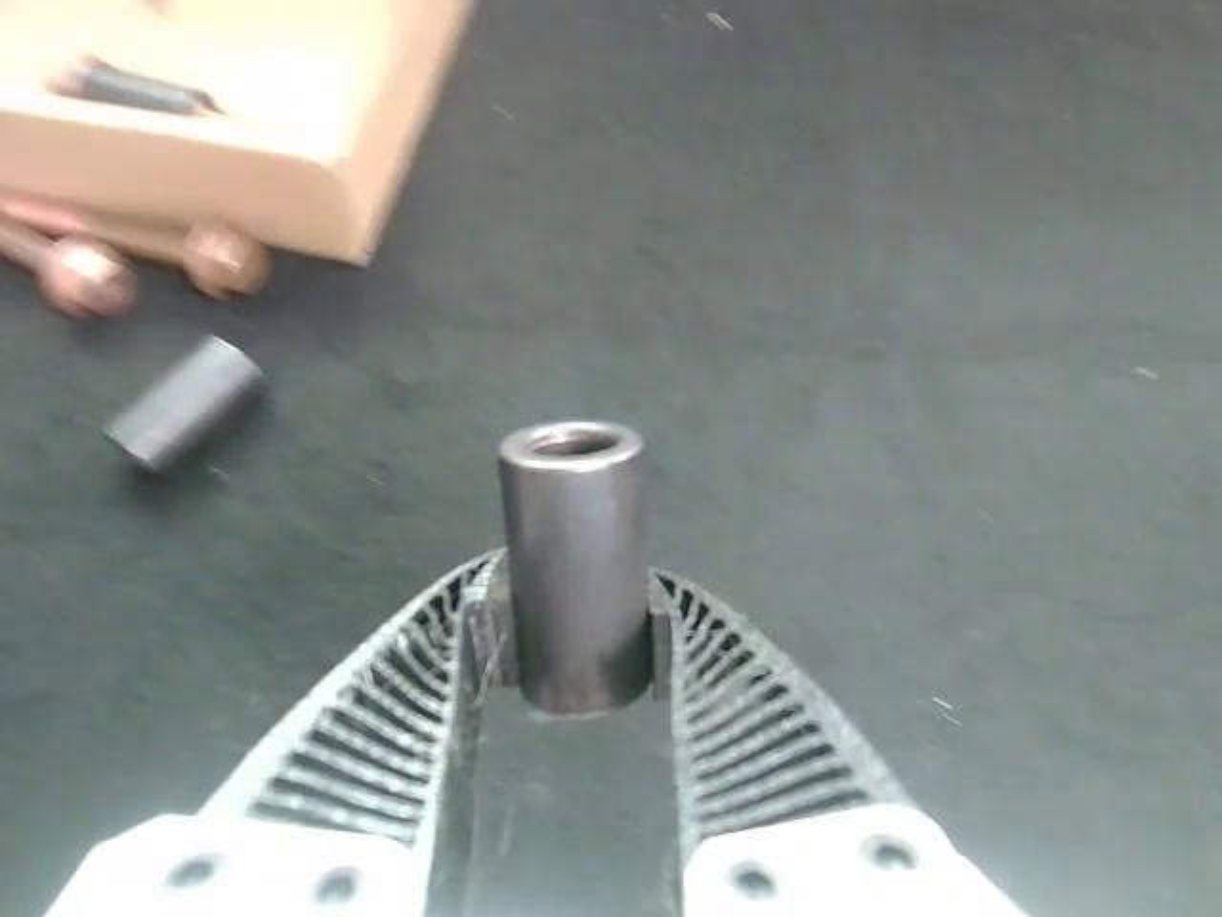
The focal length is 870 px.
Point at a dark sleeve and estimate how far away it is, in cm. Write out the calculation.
Position in the image: (573, 553)
Edges: (570, 423), (580, 715)
Apparent size = sqrt((580 - 570)^2 + (715 - 423)^2) = 292 px
True size ≈ 3.9 cm
Depth = focal length * true size / apparent size = 870 * 3.9 / 292 = 11.6 cm
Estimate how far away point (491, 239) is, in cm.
26.7
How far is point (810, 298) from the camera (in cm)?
26.2
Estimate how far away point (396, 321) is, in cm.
25.1
